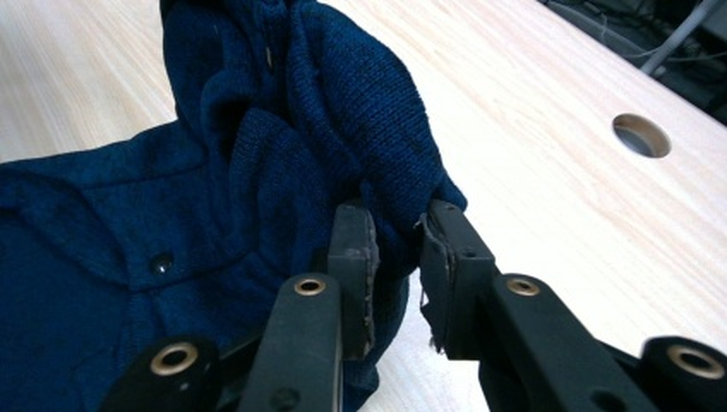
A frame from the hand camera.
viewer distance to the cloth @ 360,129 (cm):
9.7
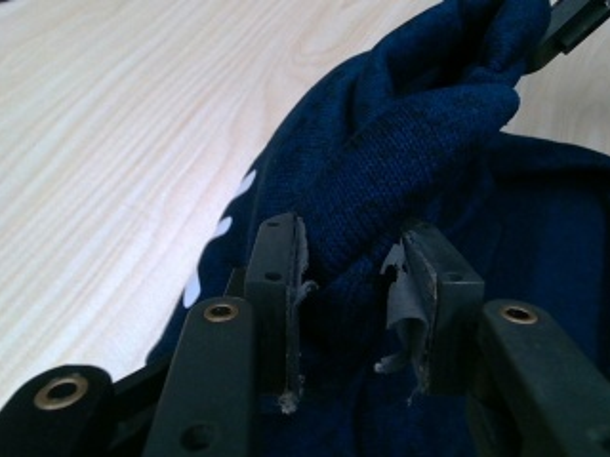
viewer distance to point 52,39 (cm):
29.7
